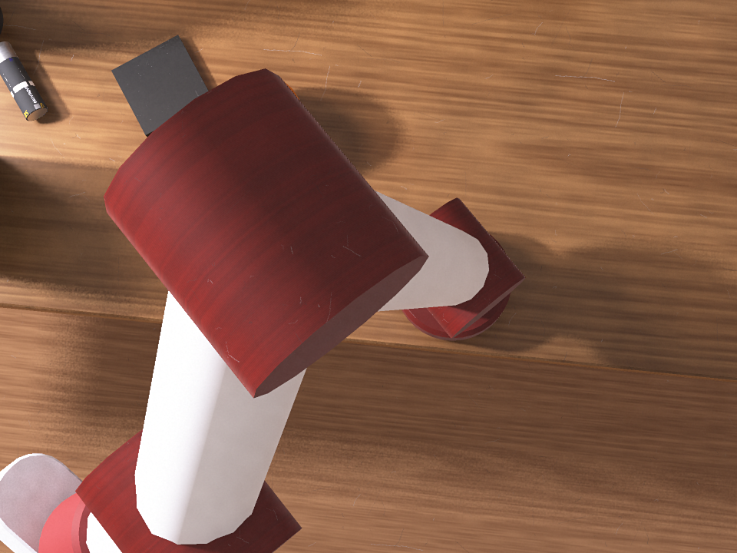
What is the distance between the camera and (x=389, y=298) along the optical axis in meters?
0.44

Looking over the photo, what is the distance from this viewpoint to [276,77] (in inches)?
16.31

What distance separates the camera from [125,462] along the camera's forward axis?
0.56m

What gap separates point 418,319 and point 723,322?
0.848 ft

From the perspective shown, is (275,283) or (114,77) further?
(114,77)

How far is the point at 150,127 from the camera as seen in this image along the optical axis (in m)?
1.08

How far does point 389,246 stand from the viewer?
38.8 centimetres

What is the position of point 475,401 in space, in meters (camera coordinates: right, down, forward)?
(0.159, 0.186, 1.852)

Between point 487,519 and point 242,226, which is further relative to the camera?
point 487,519

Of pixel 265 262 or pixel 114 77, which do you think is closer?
pixel 265 262

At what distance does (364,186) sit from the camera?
1.319ft

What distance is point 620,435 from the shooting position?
1836mm

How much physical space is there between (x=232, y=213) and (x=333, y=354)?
58.92 inches

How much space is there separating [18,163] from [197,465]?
0.66 meters

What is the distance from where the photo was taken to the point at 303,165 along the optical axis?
1.271ft

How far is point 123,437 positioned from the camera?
1.87 meters

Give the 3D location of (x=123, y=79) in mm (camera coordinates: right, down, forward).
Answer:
(-214, -172, 1084)

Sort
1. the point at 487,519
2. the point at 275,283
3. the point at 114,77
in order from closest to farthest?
the point at 275,283 → the point at 114,77 → the point at 487,519

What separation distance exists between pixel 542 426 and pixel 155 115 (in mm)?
954

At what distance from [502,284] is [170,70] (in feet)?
1.20

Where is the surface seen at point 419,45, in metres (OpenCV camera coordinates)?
(0.045, -0.201, 1.086)

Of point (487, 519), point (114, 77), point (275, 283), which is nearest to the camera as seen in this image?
point (275, 283)

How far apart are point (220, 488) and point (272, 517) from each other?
0.07m
